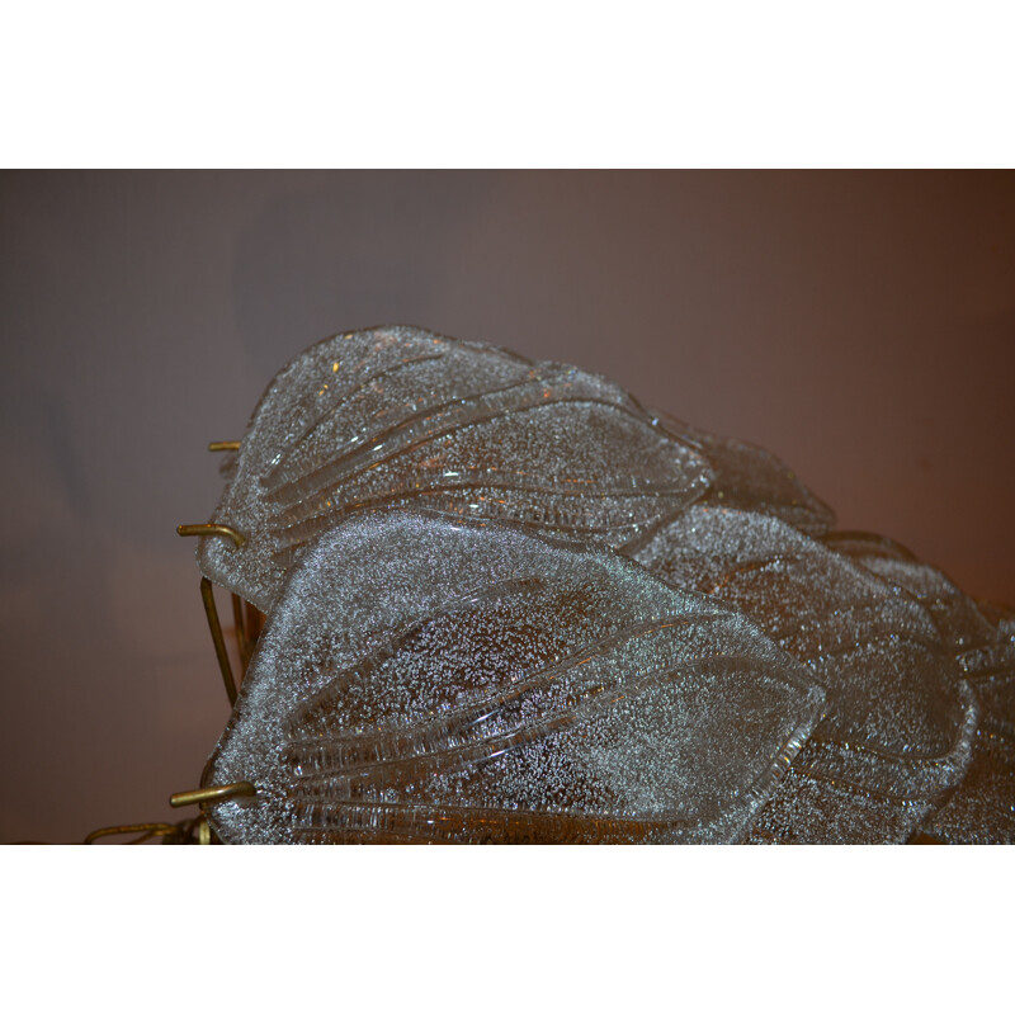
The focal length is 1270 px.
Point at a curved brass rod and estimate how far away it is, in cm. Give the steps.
Position in the image: (217, 638)
Edges: (203, 579), (234, 704)
Span in the image = sqrt((234 - 203)**2 + (704 - 579)**2) = 129 px
Real span ~ 4.5 cm
Depth = focal length * real span / span in the image = 1270 * 4.5 / 129 = 44.3 cm
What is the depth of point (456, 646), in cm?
38.2
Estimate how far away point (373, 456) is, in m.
0.424
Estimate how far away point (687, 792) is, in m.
0.390
